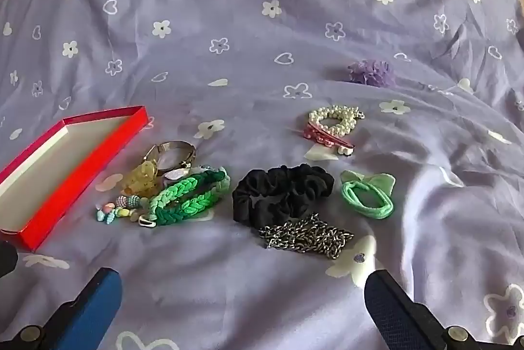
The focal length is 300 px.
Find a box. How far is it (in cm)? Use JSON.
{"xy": [18, 208], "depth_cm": 32.9}
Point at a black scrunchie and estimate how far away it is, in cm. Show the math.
Pixel: (300, 186)
Edges: (233, 202), (332, 188)
Size in pixels = √((332 − 233)² + (202 − 188)²) = 100 px
True size ≈ 7.9 cm
Distance = focal length × true size / size in pixels = 300 × 7.9 / 100 = 23.7 cm
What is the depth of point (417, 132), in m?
0.288
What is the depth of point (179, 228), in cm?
23.7
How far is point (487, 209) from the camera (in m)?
0.184
